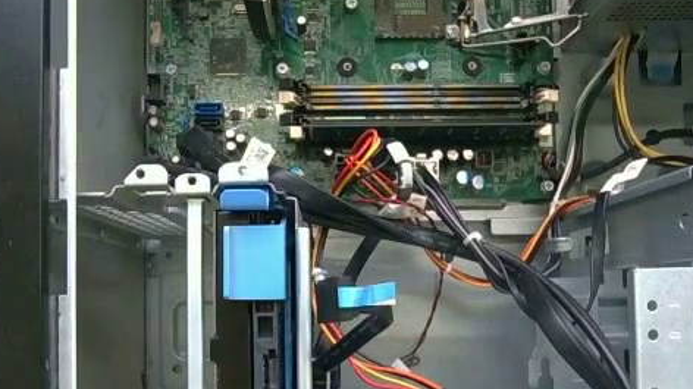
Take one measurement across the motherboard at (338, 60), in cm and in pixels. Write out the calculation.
Real span ≈ 24.3 cm
Endpoints: (149, 60), (554, 60)
Span in pixels = 554 - 149 = 405 px
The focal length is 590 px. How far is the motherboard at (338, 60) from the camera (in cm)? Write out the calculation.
Distance from the camera = focal length × real span / span in pixels = 590 × 24.3 / 405 = 35.4 cm
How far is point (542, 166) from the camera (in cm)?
34.8
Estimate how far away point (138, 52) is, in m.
0.33
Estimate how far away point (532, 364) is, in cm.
30.3
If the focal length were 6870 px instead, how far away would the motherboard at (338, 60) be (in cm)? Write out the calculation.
Distance from the camera = focal length × real span / span in pixels = 6870 × 24.3 / 405 = 412.2 cm
